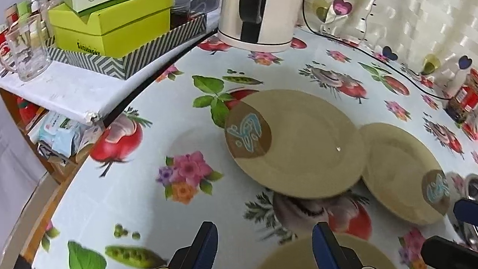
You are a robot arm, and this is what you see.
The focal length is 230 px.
Verify: width of the top plate near (290, 141) > 30 centimeters? no
Give the depth of the top plate near (290, 141) relative to the camera. Report lengths in cm. Roughly is fine. Answer in a sentence. The camera's distance to the top plate near (290, 141) comes out to 24 centimeters.
what is distance of the striped tray to the camera
Report lengths in cm. Roughly is fine. Answer in a sentence. In camera coordinates, the striped tray has a depth of 26 centimeters.
